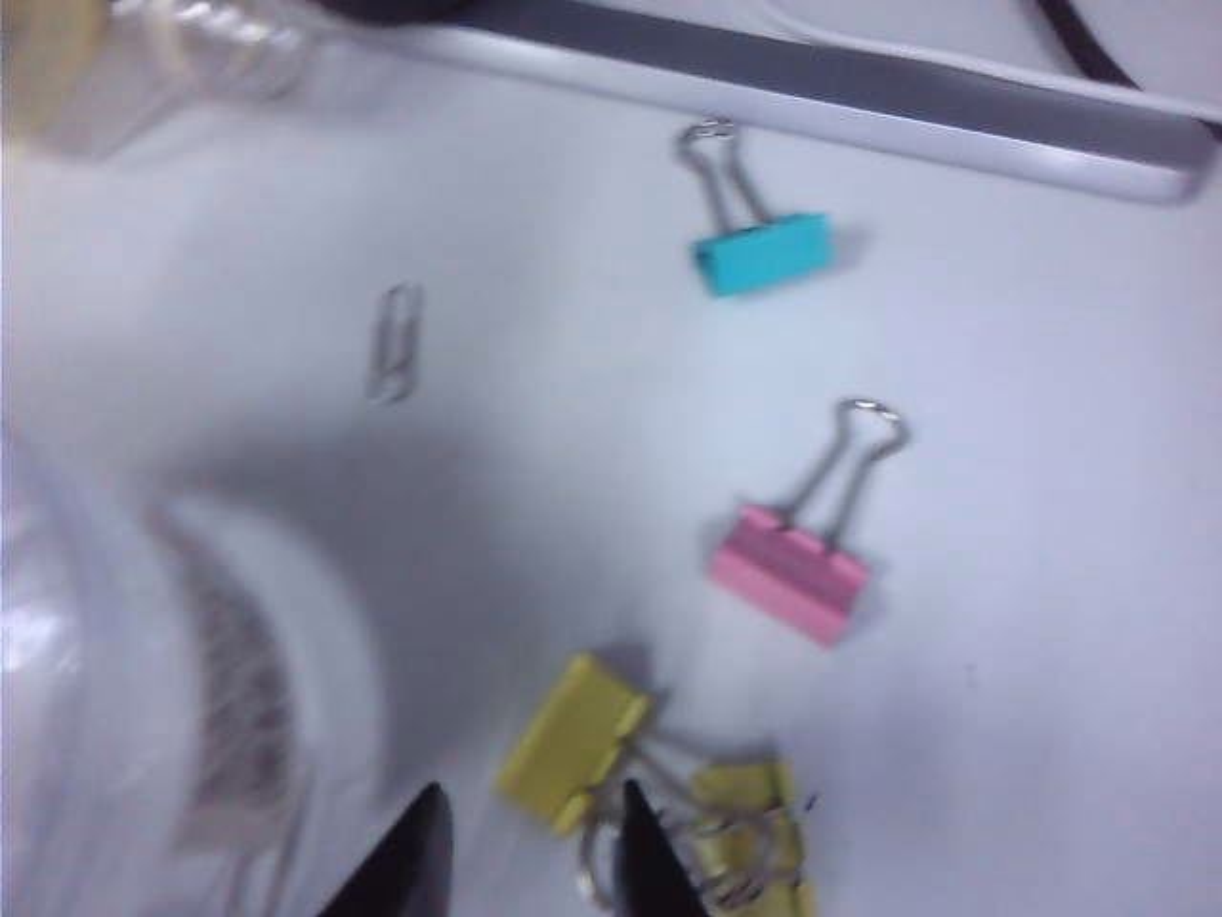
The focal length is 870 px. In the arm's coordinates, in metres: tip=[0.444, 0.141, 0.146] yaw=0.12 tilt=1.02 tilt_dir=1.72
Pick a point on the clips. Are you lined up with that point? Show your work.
Clips: pixel (575, 742)
Spot straight below the gripper: (584, 830)
Error right in the picture ≈ -0.001 m
Error up in the picture ≈ 0.013 m
Picture right, in the arm's axes = (cos(yaw), sin(yaw)) = (cos(0.12), sin(0.12)) = (0.993, 0.120)
Picture up, in the arm's axes = (-sin(yaw), cos(yaw)) = (-0.120, 0.993)
Move = error right · picture right + error up · picture up = -0.001 · (0.993, 0.120) + 0.013 · (-0.120, 0.993) = (-0.003, 0.013) m
New position = tip + move = (0.444, 0.141) + (-0.003, 0.013) = (0.441, 0.154) m
Distance to move = √((-0.003)² + 0.013²) = 0.013 m
Lined up (within 0.02 m)? 0.013 < 0.02, so yes
